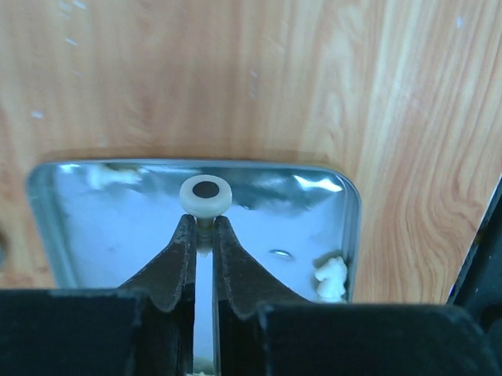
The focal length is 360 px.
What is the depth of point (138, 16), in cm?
16.4
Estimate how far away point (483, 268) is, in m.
0.186
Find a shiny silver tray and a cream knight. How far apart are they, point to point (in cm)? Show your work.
Shiny silver tray: pixel (102, 227), depth ≈ 22.1 cm
Cream knight: pixel (331, 275), depth ≈ 19.6 cm
Gap across the image ≈ 13.5 cm
Depth gap = 22.1 − 19.6 = 2.5 cm
Straight-line distance = √(gap across the image² + depth gap²) = √(13.5² + 2.5²) = 13.7 cm
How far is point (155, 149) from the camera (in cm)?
19.3
